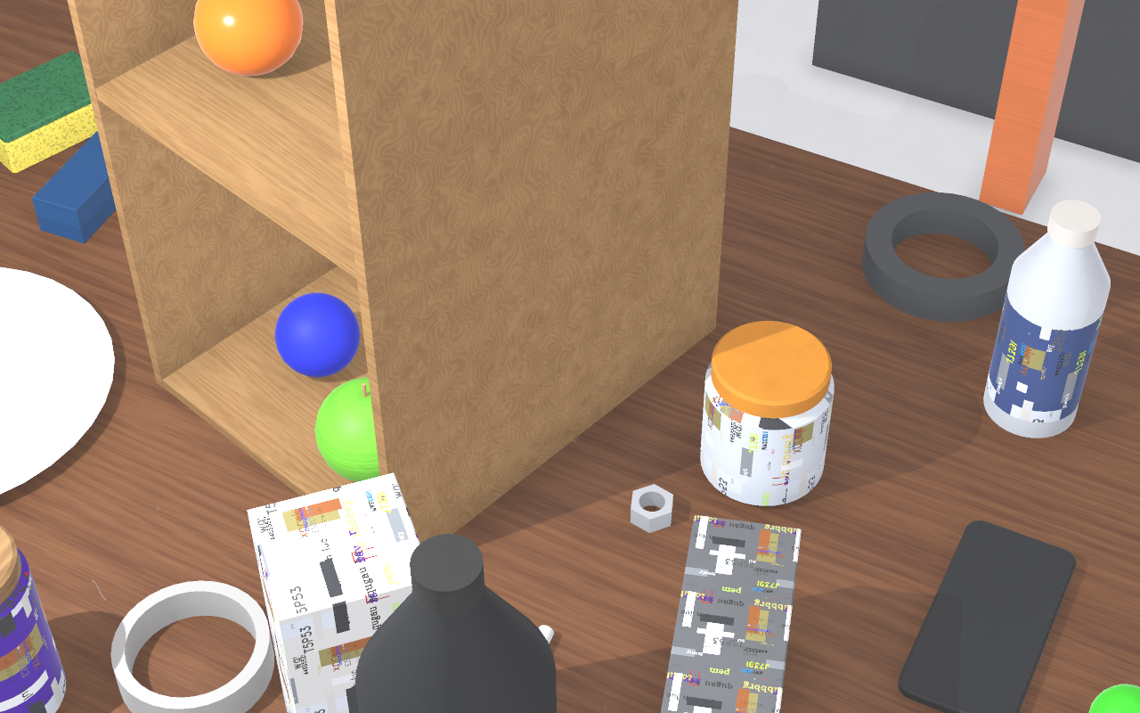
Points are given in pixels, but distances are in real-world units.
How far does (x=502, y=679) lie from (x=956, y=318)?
0.62 m

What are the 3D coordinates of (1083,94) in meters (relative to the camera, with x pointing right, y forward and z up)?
(0.790, 2.849, 0.402)

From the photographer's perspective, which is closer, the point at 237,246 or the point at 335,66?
the point at 335,66

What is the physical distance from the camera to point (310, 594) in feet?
2.91

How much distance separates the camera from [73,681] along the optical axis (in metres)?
1.09

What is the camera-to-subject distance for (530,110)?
3.296ft

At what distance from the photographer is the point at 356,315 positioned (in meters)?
1.30

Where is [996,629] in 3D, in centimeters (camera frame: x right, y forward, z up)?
(25.4, 110.4, -16.3)

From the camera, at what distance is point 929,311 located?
129.9cm

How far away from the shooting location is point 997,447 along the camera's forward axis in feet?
4.00

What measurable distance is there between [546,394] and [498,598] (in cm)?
38.7

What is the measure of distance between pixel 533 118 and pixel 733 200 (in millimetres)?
413

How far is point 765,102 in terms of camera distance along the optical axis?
299.9cm

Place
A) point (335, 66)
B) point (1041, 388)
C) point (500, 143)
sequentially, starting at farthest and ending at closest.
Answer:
point (1041, 388)
point (500, 143)
point (335, 66)

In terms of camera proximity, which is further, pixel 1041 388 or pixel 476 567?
pixel 1041 388

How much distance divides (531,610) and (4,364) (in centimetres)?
42.0

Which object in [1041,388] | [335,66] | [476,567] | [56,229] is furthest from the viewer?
[56,229]

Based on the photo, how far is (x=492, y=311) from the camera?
107.5 centimetres

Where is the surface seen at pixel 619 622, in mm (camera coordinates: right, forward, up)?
(30, 1119, -161)

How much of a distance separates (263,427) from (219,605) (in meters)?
0.15

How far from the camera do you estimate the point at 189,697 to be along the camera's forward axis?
1.05 metres

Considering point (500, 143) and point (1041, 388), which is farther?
point (1041, 388)

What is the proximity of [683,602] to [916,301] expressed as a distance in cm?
38.7
